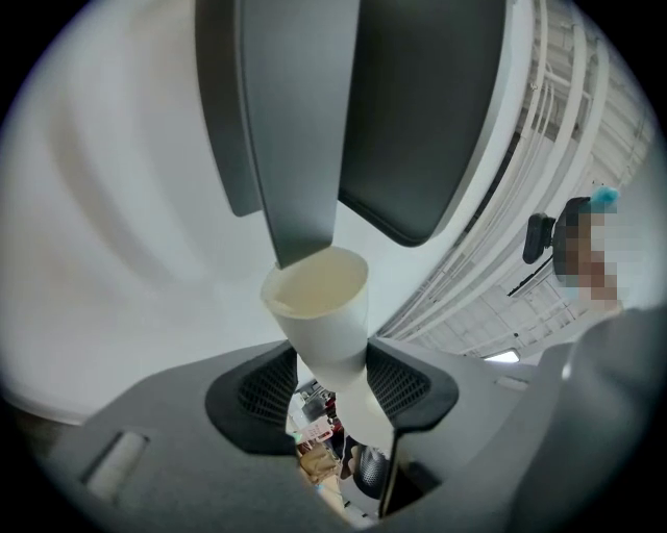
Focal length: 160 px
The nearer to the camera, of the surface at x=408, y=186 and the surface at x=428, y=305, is the surface at x=408, y=186.
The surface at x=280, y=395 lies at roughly 0.085 m from the camera.
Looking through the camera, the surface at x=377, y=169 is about 0.085 m away.
